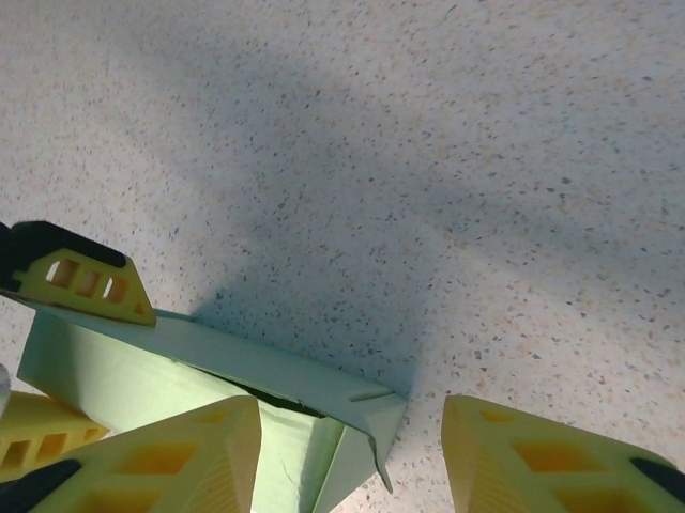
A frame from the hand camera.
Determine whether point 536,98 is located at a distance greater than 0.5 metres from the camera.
Nope
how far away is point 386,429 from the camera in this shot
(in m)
Approx. 0.195 metres
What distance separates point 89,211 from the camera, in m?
Approx. 0.340 metres
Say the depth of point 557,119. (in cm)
Approx. 23.4 centimetres
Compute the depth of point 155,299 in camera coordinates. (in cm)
Approx. 29.8 centimetres
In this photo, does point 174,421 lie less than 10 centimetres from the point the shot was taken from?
Yep
